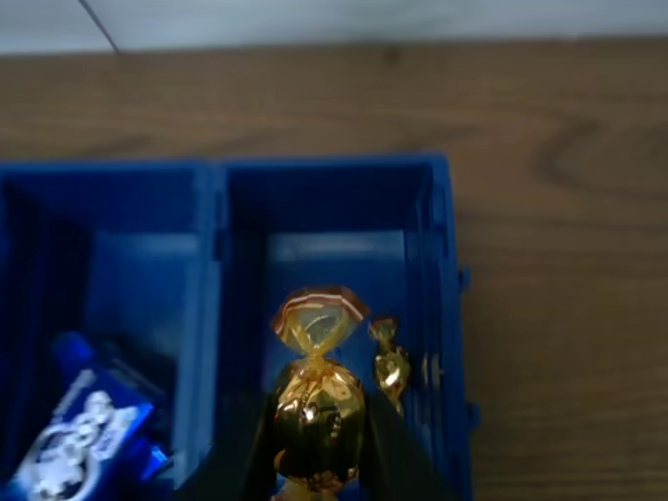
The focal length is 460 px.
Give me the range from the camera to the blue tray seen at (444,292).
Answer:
178 millimeters.
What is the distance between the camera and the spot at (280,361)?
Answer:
248 millimeters.
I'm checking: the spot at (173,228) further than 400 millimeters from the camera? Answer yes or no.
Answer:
No.
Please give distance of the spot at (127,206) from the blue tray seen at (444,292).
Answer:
162 millimeters.
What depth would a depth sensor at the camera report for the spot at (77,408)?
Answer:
185 millimeters.
